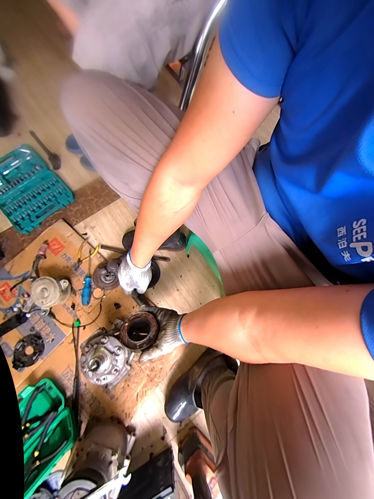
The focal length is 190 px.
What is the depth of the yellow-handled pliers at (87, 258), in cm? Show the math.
Edges: (98, 245), (76, 269)
Actual span across the view ≈ 12.5 cm
Apparent span = √((98 - 76)² + (269 - 245)²) = 33 px
Distance from the camera = focal length · actual span / apparent span = 190 · 12.5 / 33 = 72.0 cm
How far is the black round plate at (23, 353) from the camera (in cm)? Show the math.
Edges: (42, 337), (12, 367)
Actual span across the view ≈ 13.8 cm
Apparent span = √((42 - 12)² + (367 - 337)²) = 42 px
Distance from the camera = focal length · actual span / apparent span = 190 · 13.8 / 42 = 62.4 cm
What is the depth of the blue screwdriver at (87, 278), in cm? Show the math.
Edges: (90, 250), (85, 306)
Actual span across the view ≈ 20.5 cm
Apparent span = √((90 - 85)² + (306 - 250)²) = 56 px
Distance from the camera = focal length · actual span / apparent span = 190 · 20.5 / 56 = 69.6 cm
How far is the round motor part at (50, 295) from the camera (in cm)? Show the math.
Edges: (29, 293), (70, 293)
Actual span across the view ≈ 14.0 cm
Apparent span = 70 - 29 = 41 px
Distance from the camera = focal length · actual span / apparent span = 190 · 14.0 / 41 = 64.9 cm
